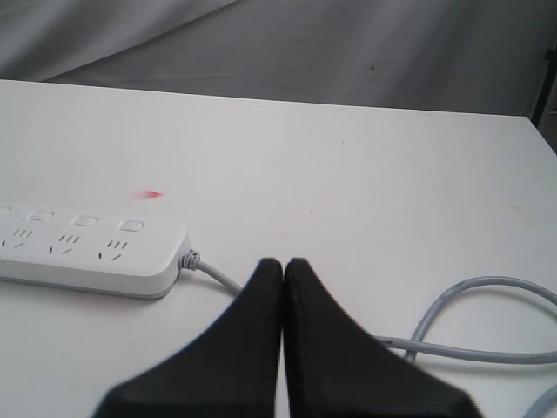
Q1. Which one is closer to the lens, the surface at (435, 44) or the surface at (386, 112), in this image? Tell me briefly.
A1. The surface at (386, 112) sits closer.

Q2. From the viewpoint of this shot, is the surface at (300, 66) under 2000 mm away? Write 1 for yes and 0 for no.
A2. 1

Q3. Report the point-to-point distance between the surface at (386, 112) and the surface at (57, 30). I need it in millimeters. Tell me briefly.
A3. I'd say 958 mm.

